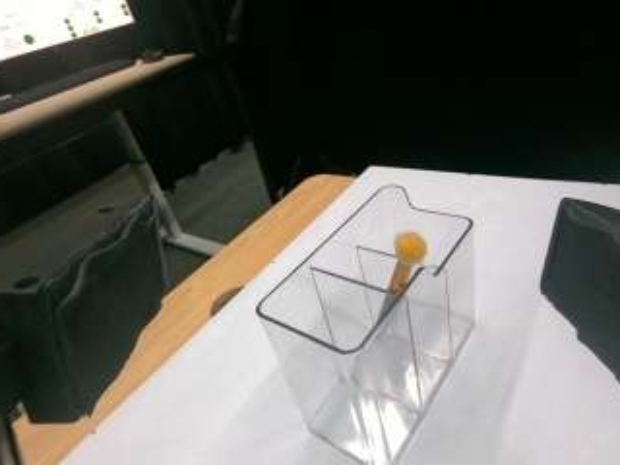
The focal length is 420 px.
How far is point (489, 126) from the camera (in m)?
1.01
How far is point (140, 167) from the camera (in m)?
1.61
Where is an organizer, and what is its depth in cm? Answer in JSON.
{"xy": [367, 341], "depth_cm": 17.6}
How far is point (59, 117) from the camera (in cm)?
92.3
